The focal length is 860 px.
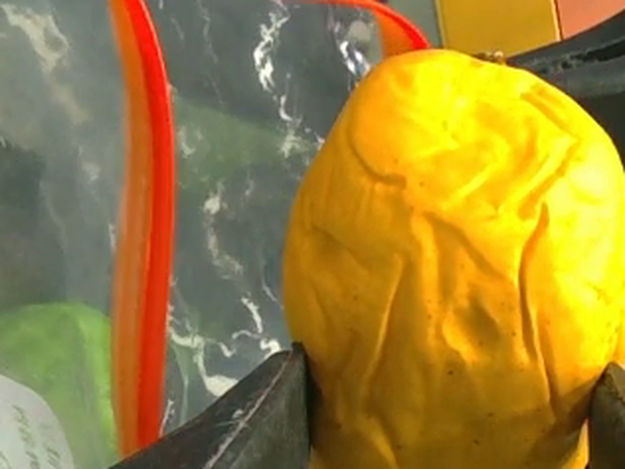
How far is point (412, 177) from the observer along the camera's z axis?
130 mm

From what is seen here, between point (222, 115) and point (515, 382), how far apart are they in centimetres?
42.3

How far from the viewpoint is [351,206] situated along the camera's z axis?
0.13 metres

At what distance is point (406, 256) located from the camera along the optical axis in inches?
5.04

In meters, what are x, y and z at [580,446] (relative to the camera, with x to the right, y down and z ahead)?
(0.044, 0.035, 0.134)

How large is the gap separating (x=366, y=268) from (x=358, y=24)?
0.53m

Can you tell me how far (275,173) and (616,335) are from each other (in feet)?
1.44

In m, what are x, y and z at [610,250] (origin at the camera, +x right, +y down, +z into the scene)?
(0.046, 0.002, 0.128)

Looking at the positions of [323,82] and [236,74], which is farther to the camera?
[323,82]

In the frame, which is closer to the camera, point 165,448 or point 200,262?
point 165,448

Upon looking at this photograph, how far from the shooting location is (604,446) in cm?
11.0

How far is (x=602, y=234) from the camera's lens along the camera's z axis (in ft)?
0.42

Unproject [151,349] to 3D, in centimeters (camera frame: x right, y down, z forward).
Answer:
(-2.9, 2.2, 16.8)

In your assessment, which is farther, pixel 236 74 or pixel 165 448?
pixel 236 74

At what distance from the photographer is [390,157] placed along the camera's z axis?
0.13m

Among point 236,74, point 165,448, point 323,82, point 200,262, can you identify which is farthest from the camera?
point 323,82

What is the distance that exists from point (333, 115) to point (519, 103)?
48.5 cm

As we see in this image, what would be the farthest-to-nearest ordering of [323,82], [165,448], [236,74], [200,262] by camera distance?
[323,82]
[236,74]
[200,262]
[165,448]

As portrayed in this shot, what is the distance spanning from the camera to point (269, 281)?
0.54m

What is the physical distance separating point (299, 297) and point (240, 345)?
38.3cm

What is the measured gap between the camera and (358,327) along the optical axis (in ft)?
0.43

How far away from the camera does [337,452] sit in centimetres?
13.6

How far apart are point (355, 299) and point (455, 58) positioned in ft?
0.14
